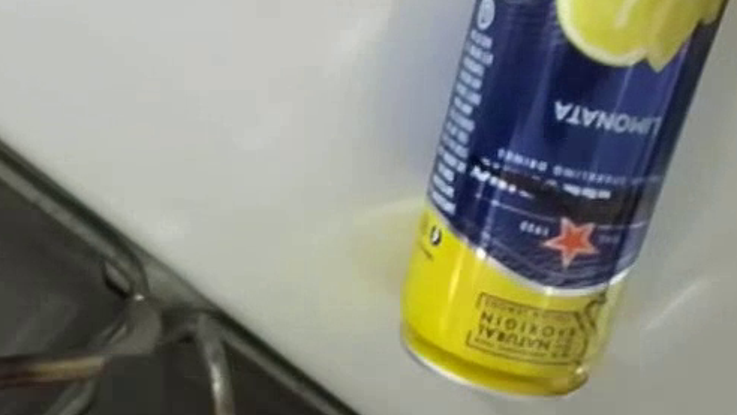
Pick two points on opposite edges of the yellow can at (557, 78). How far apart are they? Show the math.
True span ≈ 5.5 cm
Edge pixels: (464, 53), (685, 112)
Span in pixels = √((685 - 464)² + (112 - 53)²) = 229 px
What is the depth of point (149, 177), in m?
0.301
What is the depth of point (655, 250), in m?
0.350
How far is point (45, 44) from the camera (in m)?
0.280
